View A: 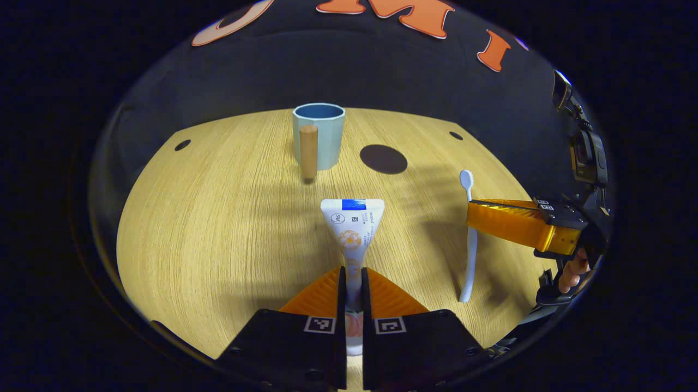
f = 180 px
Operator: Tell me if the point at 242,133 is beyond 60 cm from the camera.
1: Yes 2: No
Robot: 2
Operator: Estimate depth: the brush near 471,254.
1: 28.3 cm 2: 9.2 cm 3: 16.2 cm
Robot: 3
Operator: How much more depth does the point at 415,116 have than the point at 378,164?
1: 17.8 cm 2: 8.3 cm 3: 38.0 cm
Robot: 1
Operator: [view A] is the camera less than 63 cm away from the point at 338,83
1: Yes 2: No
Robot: 1
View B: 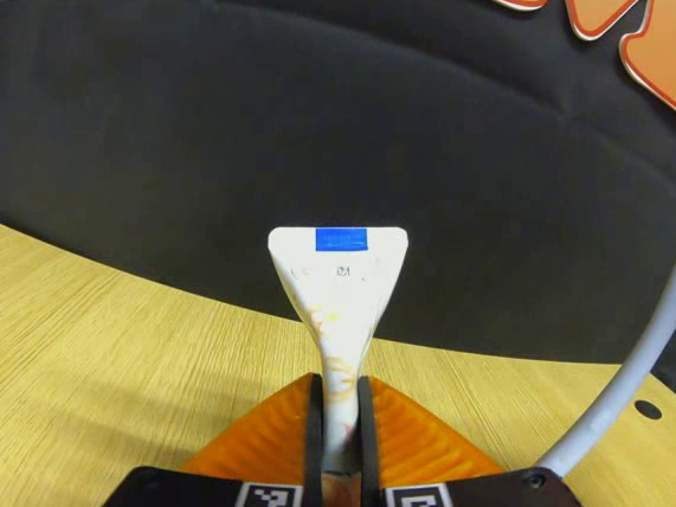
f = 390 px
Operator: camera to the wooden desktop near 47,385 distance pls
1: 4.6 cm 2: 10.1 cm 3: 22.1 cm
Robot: 3
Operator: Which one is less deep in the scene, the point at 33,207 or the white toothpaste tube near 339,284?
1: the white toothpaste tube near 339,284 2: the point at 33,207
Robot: 1
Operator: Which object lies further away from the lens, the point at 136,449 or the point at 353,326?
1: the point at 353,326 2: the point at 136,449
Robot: 2
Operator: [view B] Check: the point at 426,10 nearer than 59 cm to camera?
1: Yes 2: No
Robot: 1
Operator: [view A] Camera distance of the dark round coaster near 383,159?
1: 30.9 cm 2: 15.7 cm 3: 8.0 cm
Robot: 1
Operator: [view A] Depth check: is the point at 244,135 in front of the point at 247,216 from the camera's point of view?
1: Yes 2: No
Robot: 2
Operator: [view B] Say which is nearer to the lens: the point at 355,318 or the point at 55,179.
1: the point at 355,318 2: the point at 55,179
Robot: 1
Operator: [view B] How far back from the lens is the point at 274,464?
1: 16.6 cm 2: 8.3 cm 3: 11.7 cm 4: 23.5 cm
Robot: 2
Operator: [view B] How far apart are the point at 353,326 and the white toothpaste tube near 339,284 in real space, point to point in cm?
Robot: 1.8 cm
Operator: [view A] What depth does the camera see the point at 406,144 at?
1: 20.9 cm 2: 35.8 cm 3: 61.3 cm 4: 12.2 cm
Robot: 2
